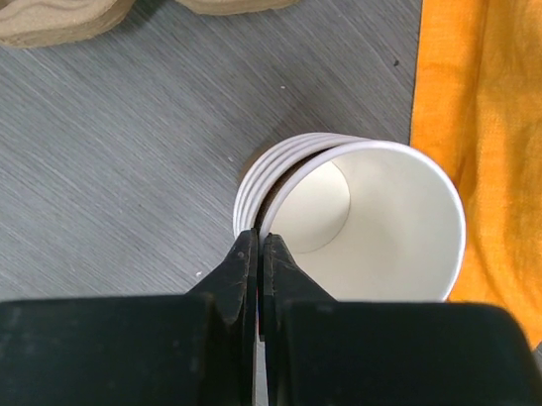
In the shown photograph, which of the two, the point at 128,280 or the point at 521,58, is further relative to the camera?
the point at 128,280

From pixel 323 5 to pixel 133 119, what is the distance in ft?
0.513

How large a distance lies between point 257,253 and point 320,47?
8.13 inches

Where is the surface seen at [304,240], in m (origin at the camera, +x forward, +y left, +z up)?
(0.239, -0.021, -0.023)

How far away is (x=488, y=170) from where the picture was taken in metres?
0.267

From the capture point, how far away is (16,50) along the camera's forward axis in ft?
0.811

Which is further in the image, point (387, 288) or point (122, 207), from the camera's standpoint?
point (122, 207)

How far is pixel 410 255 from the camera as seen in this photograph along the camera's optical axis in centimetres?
18.2

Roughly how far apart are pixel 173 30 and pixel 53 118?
0.333 feet

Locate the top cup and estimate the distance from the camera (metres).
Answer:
(378, 218), 0.208 metres

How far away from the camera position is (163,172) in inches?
10.99

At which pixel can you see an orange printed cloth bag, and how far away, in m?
[506, 127], 0.253 m

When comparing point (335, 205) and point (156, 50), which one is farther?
point (156, 50)

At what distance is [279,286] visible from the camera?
0.297 ft

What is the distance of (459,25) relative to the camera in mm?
279

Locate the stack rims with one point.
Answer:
(252, 189)

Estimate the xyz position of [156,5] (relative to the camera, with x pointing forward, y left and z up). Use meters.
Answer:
(0.254, 0.077, 0.132)

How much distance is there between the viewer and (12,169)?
0.861 ft

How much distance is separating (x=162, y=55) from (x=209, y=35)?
0.115ft

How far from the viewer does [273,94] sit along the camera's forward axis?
27.9 cm
